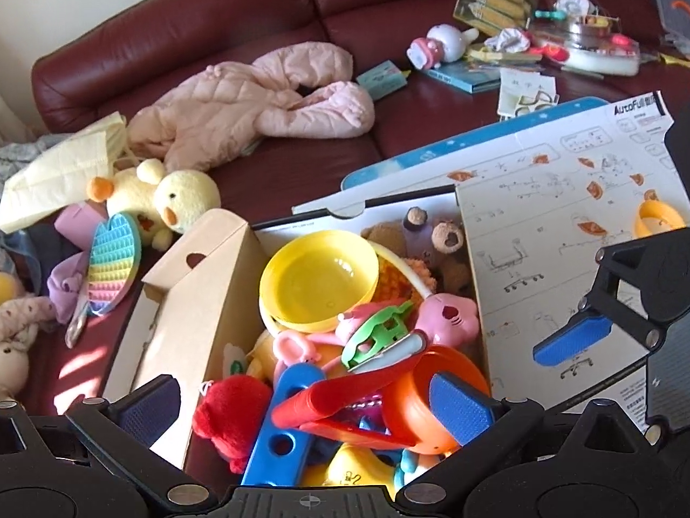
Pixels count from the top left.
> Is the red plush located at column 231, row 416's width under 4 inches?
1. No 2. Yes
2
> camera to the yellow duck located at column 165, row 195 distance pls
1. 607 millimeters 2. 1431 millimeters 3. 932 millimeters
1
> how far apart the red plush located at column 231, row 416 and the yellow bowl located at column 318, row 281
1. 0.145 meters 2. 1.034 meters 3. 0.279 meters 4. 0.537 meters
1
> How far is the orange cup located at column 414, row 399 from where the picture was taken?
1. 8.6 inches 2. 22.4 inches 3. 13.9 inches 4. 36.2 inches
1
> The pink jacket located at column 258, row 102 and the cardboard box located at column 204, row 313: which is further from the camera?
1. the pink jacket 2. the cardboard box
1
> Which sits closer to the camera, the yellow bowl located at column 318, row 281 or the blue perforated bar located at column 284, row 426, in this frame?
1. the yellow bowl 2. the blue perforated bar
2
